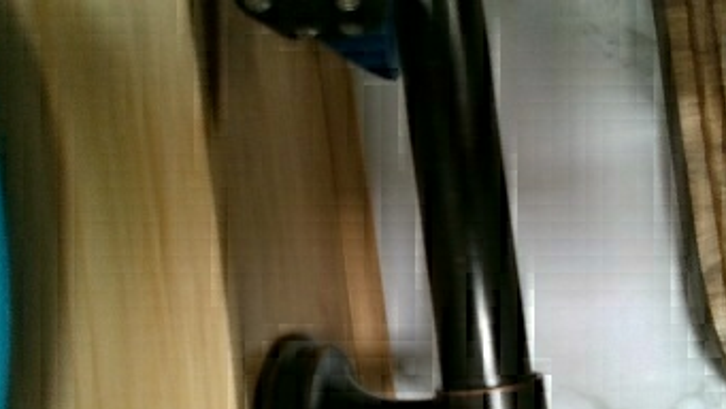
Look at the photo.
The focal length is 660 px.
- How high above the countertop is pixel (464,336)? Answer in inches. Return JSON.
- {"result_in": 3.5}
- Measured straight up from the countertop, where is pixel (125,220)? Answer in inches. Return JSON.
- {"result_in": 5.1}
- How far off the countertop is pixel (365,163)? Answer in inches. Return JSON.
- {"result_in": 0.0}
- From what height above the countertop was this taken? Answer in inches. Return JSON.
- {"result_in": 9.2}
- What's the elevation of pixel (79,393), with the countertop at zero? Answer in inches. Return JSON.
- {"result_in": 5.2}
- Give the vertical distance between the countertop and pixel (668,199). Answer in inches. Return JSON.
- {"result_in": 0.0}
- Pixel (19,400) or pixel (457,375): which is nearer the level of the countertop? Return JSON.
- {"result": "pixel (457,375)"}
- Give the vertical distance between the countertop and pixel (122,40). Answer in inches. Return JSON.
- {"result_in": 5.1}
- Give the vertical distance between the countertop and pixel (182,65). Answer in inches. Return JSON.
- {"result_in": 5.1}
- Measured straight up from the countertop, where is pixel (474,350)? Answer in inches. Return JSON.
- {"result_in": 3.5}
